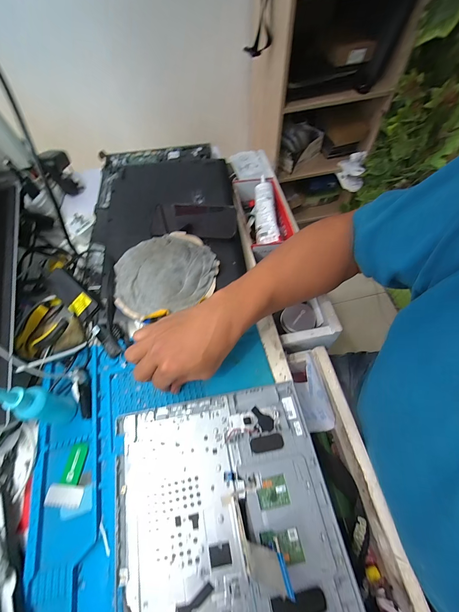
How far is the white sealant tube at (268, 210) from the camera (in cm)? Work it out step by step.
Opposite edges: (263, 176), (268, 244)
Actual size across the line of sight ≈ 13.7 cm
Apparent size = sqrt((268 - 263)^2 + (244 - 176)^2) = 68 px
Focal length ≈ 270 px
Distance from the camera = focal length * actual size / apparent size = 270 * 13.7 / 68 = 54.4 cm
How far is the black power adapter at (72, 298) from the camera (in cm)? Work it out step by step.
Opposite edges: (49, 272), (95, 315)
Actual size across the line of sight ≈ 9.7 cm
Apparent size = sqrt((95 - 49)^2 + (315 - 272)^2) = 63 px
Distance from the camera = focal length * actual size / apparent size = 270 * 9.7 / 63 = 41.6 cm
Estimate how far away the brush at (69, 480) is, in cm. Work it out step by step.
Opposite edges: (79, 443), (62, 508)
Actual size across the line of sight ≈ 8.4 cm
Apparent size = sqrt((79 - 62)^2 + (508 - 443)^2) = 67 px
Distance from the camera = focal length * actual size / apparent size = 270 * 8.4 / 67 = 33.9 cm
